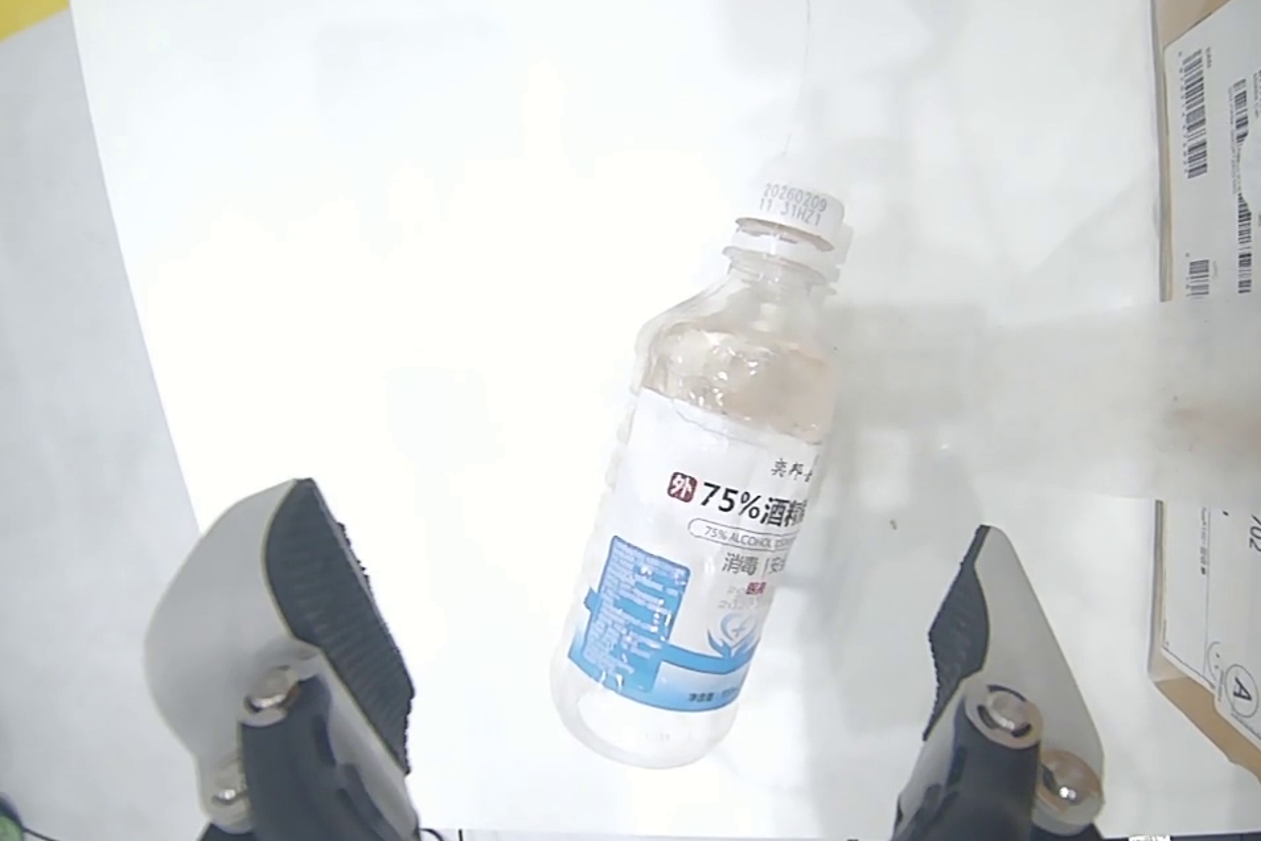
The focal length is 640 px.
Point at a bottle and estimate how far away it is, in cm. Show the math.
Pixel: (714, 468)
Edges: (635, 765), (789, 184)
Size in the image = √((789 - 635)² + (765 - 184)²) = 601 px
Actual size ≈ 17.3 cm
Depth = focal length × actual size / size in the image = 640 × 17.3 / 601 = 18.4 cm
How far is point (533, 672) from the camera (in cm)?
27.2
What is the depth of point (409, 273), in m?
0.234
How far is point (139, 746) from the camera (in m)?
1.182
